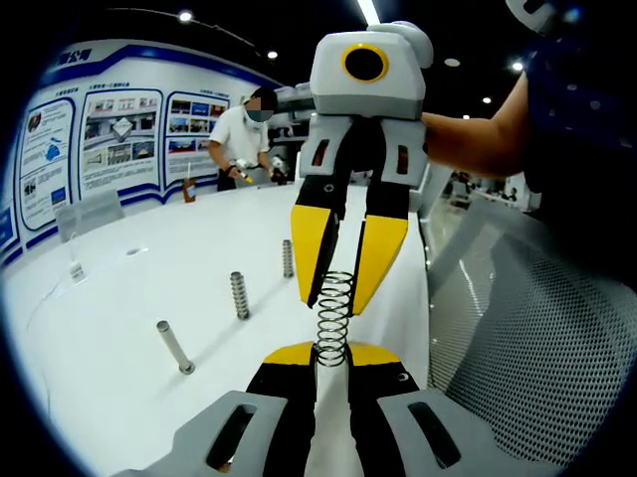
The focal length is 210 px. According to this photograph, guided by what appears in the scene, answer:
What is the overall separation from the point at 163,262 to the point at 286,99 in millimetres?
2628

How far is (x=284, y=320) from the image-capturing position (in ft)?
0.745

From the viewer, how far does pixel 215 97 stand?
1.904 m

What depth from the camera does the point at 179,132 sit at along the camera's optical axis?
1663 millimetres

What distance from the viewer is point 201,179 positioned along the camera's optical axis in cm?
216.5

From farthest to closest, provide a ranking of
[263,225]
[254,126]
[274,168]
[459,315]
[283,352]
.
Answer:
[274,168] → [254,126] → [263,225] → [459,315] → [283,352]

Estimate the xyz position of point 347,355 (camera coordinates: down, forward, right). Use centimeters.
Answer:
(5.4, 9.1, 1.1)

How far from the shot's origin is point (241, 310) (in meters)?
0.214

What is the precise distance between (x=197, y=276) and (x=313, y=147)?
0.285 metres

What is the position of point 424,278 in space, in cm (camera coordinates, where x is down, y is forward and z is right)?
(5.9, 32.6, 16.7)

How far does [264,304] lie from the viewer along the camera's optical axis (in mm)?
251

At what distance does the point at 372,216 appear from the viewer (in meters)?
0.094

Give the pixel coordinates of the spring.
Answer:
(335, 316)

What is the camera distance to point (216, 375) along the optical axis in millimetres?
144

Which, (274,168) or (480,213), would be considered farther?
(274,168)

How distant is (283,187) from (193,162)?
150.9 cm

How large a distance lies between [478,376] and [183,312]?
0.332m

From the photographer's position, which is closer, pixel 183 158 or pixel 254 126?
pixel 254 126
